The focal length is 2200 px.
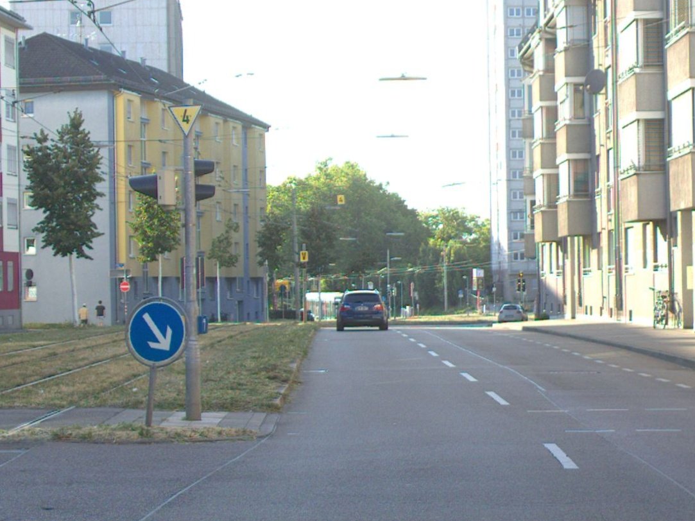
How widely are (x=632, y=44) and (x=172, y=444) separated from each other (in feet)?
172

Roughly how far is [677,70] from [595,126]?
61.6 ft

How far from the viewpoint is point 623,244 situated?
74997mm

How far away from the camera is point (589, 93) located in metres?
78.9

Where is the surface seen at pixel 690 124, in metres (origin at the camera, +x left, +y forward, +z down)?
(-9.28, 59.38, -3.64)

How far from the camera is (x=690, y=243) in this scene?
59.2m

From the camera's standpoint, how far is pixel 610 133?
3079 inches

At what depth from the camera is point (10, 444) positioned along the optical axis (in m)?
19.9

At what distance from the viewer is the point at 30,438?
68.2 ft

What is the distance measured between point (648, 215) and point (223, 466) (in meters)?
44.6

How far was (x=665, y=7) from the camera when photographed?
2357 inches

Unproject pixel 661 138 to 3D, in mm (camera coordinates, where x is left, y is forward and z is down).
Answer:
(-8569, 59895, -3289)

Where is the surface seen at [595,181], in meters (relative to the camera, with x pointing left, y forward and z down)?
(-8.91, 78.78, -2.80)

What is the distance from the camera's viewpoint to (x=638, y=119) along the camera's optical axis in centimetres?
7052

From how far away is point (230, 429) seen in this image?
69.9 feet

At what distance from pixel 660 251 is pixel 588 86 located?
14257mm

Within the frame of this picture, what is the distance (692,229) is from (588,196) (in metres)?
19.8
